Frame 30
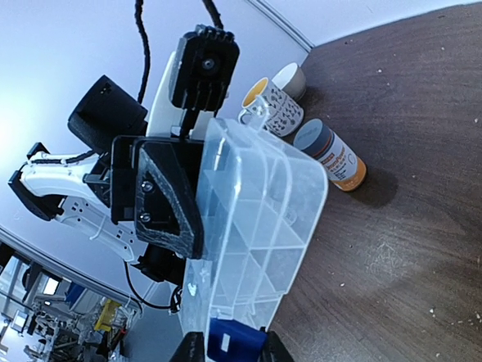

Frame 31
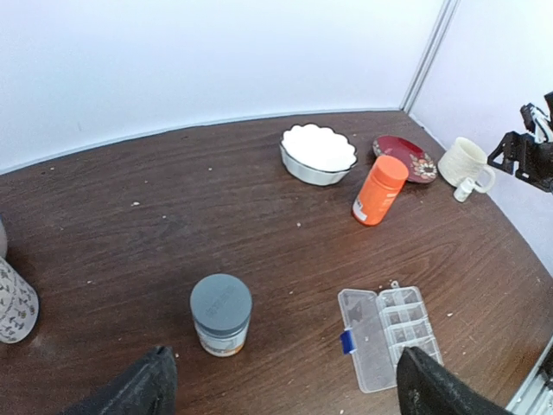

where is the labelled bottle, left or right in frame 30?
right
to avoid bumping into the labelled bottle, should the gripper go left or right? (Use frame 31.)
left
